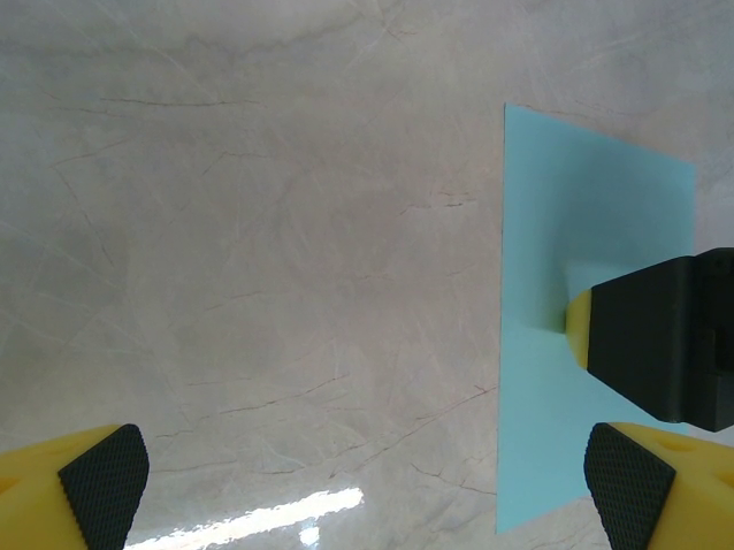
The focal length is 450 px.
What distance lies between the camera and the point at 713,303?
161 millimetres

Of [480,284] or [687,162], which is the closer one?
[480,284]

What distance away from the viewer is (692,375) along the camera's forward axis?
0.162m

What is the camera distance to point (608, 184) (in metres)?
0.244

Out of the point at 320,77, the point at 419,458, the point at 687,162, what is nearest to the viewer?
the point at 320,77

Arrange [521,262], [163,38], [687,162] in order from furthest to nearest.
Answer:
[687,162]
[521,262]
[163,38]

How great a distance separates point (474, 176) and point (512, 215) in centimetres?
2.8

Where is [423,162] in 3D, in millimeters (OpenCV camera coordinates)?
(22, -43, 172)

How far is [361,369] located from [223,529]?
2.53 inches

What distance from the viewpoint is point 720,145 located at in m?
0.326

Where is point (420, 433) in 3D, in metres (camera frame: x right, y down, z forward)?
(0.021, 0.061, 0.174)

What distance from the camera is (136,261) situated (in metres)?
0.118

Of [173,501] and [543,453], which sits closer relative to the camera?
[173,501]

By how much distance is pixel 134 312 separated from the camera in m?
0.118

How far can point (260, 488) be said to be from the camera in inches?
5.45

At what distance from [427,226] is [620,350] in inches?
3.63

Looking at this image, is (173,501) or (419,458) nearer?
(173,501)

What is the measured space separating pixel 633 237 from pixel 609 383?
4.50 inches

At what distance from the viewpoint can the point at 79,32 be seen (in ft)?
0.362

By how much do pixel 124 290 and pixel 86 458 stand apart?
53 mm

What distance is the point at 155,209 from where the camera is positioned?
0.121 meters

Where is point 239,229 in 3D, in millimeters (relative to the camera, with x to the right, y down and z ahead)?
(-38, -13, 134)

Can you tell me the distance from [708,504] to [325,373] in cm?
10.7
